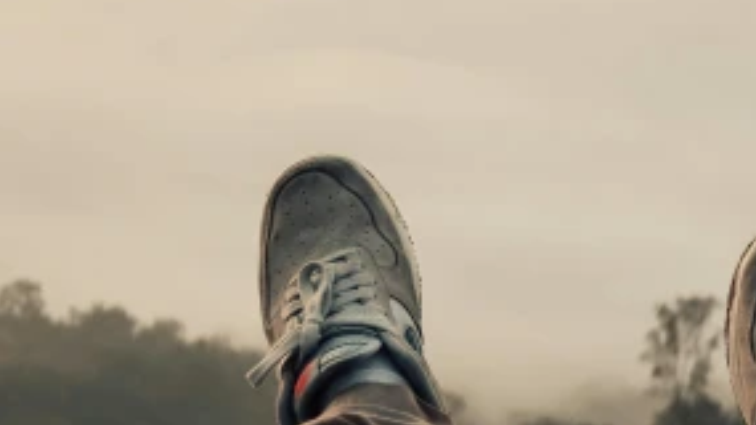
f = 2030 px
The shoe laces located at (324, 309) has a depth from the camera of 112 centimeters.
